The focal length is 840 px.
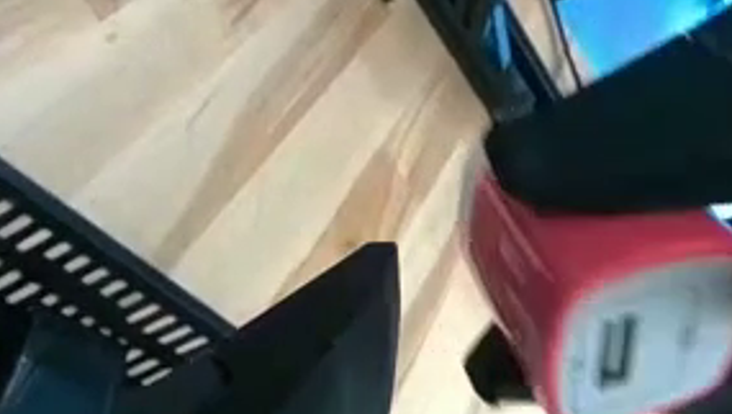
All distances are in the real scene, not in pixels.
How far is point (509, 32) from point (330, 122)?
19.4cm

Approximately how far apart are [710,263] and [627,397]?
0.022 m

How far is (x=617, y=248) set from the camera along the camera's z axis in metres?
0.095

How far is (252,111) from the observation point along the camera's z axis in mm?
405

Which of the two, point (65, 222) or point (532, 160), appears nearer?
point (532, 160)

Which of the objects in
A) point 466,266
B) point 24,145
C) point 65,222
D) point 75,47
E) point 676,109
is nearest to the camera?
point 676,109

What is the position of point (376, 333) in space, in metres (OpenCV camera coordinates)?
(0.002, 0.013, 0.093)

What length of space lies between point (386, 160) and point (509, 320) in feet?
1.201

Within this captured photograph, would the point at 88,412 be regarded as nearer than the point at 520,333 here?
No

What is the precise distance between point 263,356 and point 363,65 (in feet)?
1.346

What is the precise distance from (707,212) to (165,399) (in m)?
0.065

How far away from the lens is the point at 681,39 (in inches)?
4.29

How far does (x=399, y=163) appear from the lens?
1.569 feet

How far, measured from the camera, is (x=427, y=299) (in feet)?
1.529

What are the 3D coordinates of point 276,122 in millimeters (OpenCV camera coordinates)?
(-41, -41, 414)

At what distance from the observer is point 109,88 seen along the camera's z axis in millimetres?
349

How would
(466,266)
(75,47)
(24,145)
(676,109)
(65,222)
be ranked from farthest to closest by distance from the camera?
(466,266) > (75,47) > (24,145) > (65,222) > (676,109)

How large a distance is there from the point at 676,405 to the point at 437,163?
15.74 inches

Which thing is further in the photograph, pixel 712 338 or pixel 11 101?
pixel 11 101

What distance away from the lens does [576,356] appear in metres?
0.099

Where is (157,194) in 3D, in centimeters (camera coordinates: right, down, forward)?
(-8.1, -0.6, 35.4)

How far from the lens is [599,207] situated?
3.85 inches

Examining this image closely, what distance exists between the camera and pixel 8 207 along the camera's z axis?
260 mm
